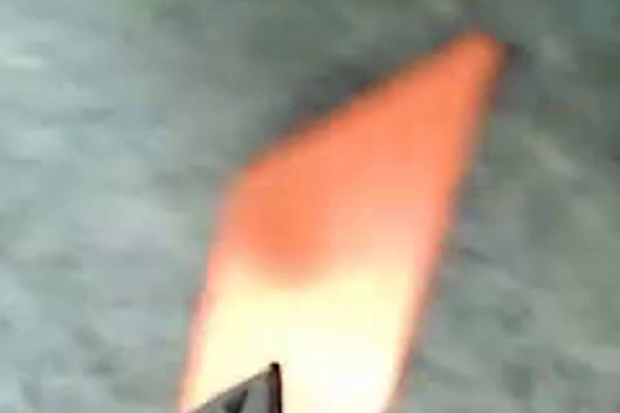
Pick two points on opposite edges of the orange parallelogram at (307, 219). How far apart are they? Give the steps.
Real size ≈ 2.5 cm
Edges: (228, 193), (434, 261)
Size in the image = √((434 - 228)² + (261 - 193)²) = 217 px
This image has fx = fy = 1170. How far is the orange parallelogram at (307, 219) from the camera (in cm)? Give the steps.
Depth = focal length × real size / size in the image = 1170 × 2.5 / 217 = 13.5 cm
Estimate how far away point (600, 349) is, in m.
0.14
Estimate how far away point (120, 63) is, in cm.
12.9
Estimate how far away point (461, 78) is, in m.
0.13
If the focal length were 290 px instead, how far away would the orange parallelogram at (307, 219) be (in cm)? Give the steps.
Depth = focal length × real size / size in the image = 290 × 2.5 / 217 = 3.3 cm
